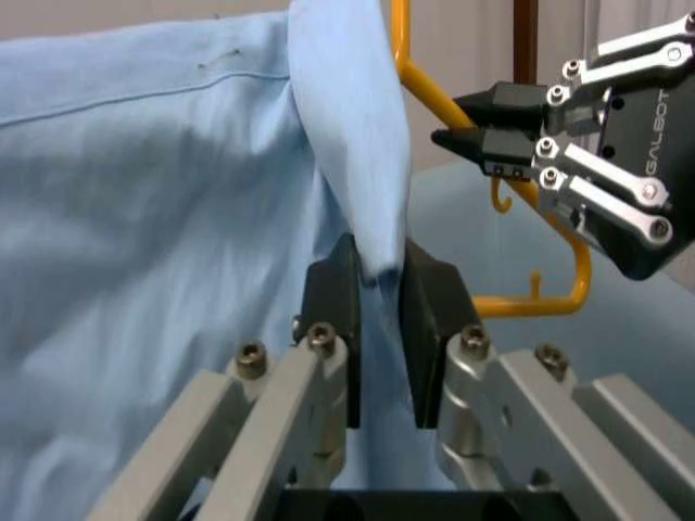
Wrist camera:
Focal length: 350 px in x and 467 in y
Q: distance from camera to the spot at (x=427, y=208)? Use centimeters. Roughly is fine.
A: The estimated depth of the spot at (x=427, y=208) from the camera is 79 centimeters.
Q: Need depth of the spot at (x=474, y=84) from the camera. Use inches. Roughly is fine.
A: The distance between the lens and the spot at (x=474, y=84) is 34 inches.
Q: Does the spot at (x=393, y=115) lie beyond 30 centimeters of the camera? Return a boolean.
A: False
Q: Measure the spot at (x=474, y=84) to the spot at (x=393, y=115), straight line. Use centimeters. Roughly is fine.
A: The 3D distance between the spot at (x=474, y=84) and the spot at (x=393, y=115) comes to 82 centimeters.
